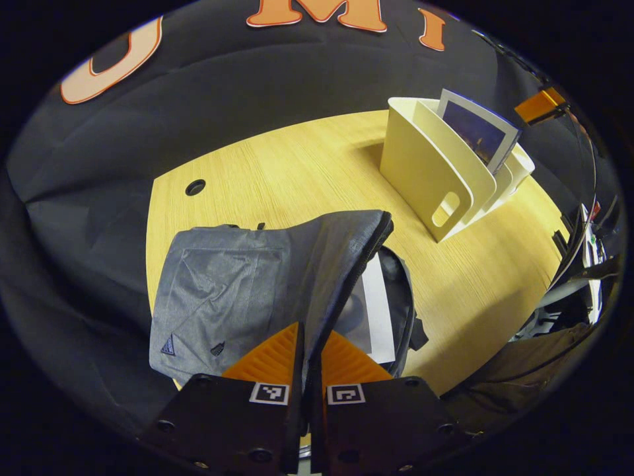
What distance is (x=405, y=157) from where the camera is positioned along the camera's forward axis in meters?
0.339

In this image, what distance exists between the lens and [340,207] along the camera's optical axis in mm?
385

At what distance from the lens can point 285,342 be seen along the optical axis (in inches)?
4.36

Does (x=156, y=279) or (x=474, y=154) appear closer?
(x=474, y=154)

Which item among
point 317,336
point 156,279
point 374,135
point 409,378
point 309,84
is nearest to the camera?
point 409,378

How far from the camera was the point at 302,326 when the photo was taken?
5.19 inches

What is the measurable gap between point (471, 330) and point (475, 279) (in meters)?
0.108

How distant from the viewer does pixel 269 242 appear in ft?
1.045

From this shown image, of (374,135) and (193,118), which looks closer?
(193,118)

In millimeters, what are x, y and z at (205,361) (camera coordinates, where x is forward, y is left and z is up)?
(214, 152, -193)

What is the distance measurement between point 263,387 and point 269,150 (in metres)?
0.537

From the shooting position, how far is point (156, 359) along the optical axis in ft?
0.644

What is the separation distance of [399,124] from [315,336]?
37.8 centimetres

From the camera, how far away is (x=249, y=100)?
15.61 inches

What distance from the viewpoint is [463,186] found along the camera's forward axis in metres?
0.239

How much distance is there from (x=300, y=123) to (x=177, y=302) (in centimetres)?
60.8

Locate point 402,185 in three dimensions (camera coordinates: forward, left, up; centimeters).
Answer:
(39.0, -17.3, 12.0)

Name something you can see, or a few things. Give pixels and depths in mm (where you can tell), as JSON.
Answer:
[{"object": "grey schoolbag", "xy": [227, 291], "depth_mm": 275}, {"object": "black-and-white cover", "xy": [368, 311], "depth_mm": 247}, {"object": "blue-covered book", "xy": [478, 129]}, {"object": "cream bookshelf", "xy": [424, 171], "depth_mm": 308}]
